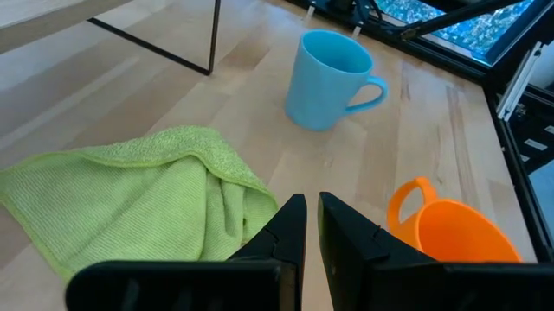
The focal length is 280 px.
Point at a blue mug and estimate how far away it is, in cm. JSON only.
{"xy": [329, 78], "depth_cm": 29.8}
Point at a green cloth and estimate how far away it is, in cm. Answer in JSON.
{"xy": [148, 190], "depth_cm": 23.3}
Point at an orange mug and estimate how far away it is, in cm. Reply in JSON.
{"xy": [450, 233], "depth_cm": 23.1}
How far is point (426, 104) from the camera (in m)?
0.493
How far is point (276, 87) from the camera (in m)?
0.404
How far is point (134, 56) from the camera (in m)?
0.365
